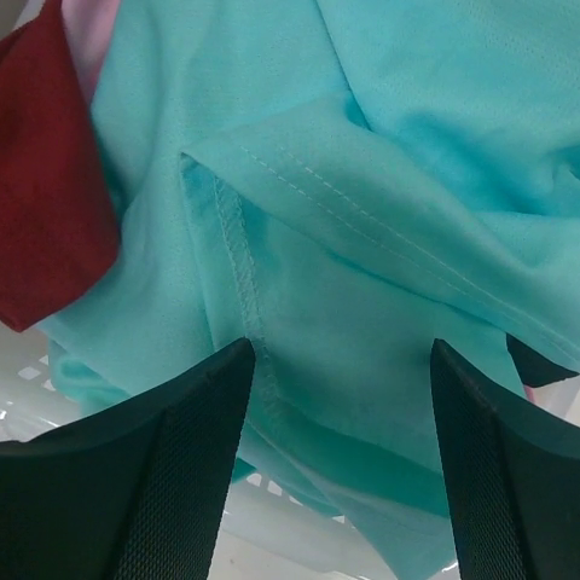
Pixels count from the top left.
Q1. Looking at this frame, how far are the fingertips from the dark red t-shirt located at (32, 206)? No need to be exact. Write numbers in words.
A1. Eleven centimetres

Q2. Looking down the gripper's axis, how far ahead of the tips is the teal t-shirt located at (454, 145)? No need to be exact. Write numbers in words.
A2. Four centimetres

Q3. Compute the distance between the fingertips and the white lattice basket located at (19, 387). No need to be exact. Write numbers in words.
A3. Thirteen centimetres

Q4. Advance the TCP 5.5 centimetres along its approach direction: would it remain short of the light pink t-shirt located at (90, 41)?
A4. Yes

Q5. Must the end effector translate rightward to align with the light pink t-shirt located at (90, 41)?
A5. No

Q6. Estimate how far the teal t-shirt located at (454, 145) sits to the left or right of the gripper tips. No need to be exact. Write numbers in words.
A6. Right: three centimetres

